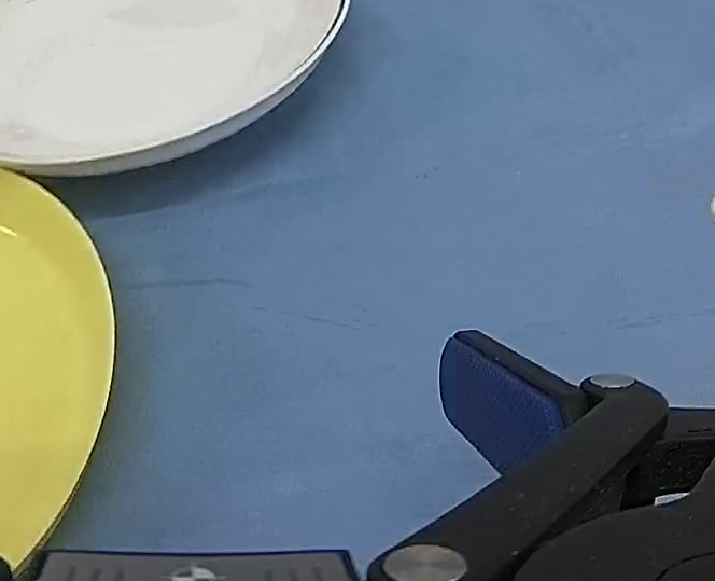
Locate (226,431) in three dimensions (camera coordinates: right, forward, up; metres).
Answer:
(-0.032, 0.204, -0.037)

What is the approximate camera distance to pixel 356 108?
278 millimetres

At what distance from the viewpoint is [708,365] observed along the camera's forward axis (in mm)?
205

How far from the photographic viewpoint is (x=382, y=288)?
0.23 metres

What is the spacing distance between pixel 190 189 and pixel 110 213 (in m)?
0.03

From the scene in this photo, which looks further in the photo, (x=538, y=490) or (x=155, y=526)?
(x=155, y=526)

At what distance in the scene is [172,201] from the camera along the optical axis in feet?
0.84

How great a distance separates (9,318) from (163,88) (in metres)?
0.11

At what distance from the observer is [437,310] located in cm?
22.4

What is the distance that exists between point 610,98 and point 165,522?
20.2 centimetres

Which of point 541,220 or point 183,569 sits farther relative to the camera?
point 541,220

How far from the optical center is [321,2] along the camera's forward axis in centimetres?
28.3

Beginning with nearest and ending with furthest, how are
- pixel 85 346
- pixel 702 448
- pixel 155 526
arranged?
pixel 702 448
pixel 155 526
pixel 85 346

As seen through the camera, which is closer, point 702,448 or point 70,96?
point 702,448

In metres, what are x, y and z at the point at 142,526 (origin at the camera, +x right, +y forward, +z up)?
(-0.050, 0.188, -0.059)

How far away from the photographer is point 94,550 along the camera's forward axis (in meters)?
0.18

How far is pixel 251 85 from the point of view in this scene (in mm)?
279

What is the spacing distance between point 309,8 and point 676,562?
0.862 ft

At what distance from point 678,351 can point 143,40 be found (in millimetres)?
232

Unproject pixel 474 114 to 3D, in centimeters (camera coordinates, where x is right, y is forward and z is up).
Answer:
(4.1, 27.2, 5.9)

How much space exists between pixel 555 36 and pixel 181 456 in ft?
0.68

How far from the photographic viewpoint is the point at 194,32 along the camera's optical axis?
304 mm

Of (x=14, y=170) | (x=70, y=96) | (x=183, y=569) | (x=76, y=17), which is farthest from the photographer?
(x=76, y=17)
